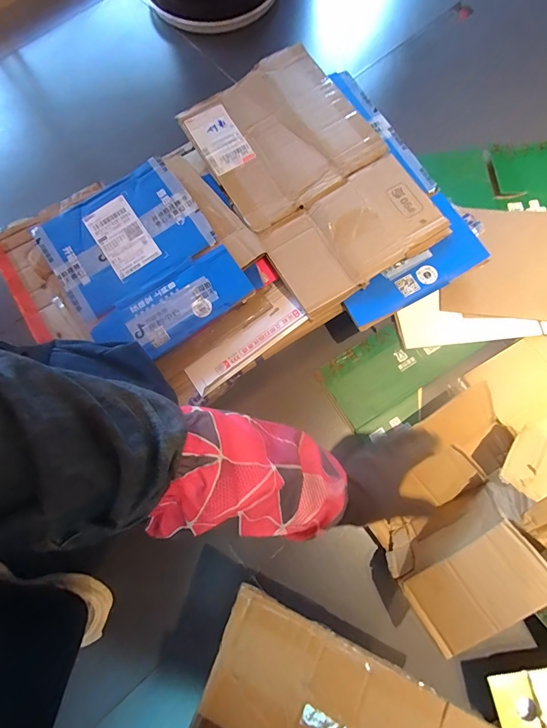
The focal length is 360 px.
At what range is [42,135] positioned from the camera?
0.897 meters

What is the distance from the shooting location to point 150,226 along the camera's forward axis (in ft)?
1.914

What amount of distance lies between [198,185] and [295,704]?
696 mm

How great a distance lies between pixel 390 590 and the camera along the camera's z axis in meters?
0.533

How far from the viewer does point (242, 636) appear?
1.121 feet

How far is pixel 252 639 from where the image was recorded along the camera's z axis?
1.114 feet

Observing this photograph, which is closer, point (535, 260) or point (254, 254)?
point (254, 254)

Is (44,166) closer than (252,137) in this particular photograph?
No

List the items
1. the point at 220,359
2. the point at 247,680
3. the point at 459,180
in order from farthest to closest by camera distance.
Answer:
the point at 459,180 > the point at 220,359 > the point at 247,680

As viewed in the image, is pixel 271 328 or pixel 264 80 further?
pixel 264 80

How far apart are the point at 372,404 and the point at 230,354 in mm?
250

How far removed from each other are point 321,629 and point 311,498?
11.6 centimetres

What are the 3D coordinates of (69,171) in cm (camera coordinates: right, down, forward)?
(-51.9, -49.0, 92.7)

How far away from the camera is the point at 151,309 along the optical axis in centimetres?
54.4

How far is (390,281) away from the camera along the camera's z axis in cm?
57.1

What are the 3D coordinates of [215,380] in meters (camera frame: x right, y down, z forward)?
(-0.088, 0.024, 0.545)

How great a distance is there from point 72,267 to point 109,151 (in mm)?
560

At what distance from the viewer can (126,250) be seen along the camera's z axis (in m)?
0.573

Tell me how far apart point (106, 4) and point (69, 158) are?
412mm

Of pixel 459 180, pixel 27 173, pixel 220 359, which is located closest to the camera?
pixel 220 359

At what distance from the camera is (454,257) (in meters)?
0.566

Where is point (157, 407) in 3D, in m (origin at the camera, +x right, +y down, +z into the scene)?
(-0.087, 0.033, 0.274)

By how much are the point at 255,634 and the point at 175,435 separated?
0.749 ft
